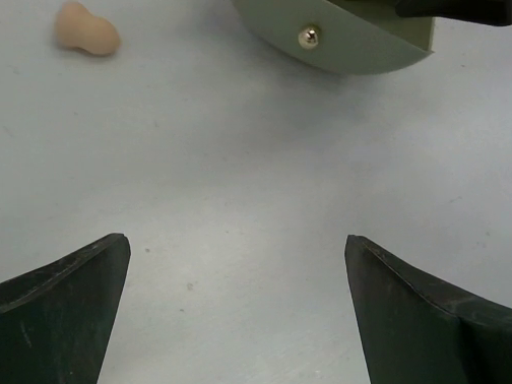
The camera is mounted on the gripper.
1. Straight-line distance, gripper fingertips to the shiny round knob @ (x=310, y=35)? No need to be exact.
Around 0.29 m
